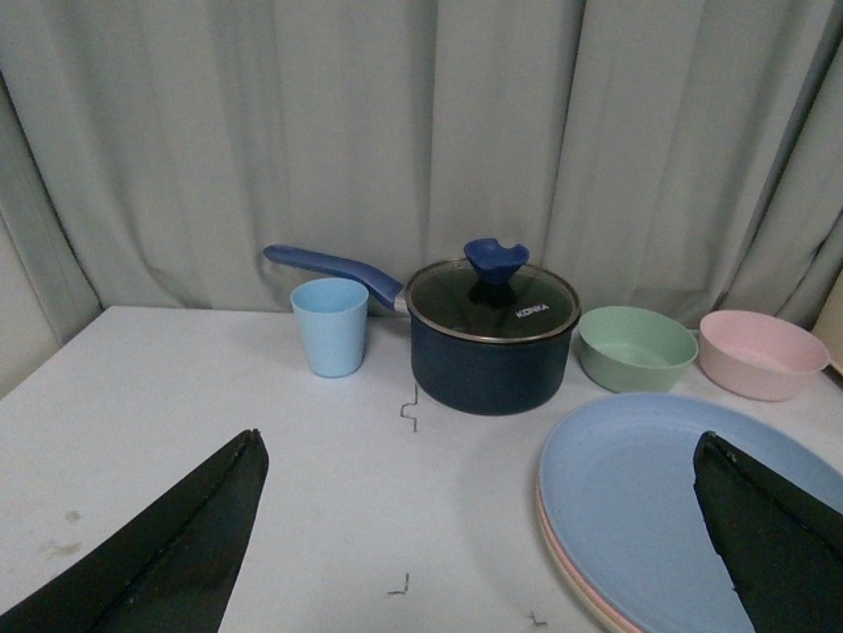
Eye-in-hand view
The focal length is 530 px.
- How far ahead of the fingertips, along the gripper's axis, is the light blue plate seen at (615, 471)?
- 0.233 m.
- gripper to the light blue plate seen at (615, 471): go left or go right?
- Right.
- wrist view, how much up or down to line the jaws with the light blue plate seen at (615, 471)?
- 0.249 m down.
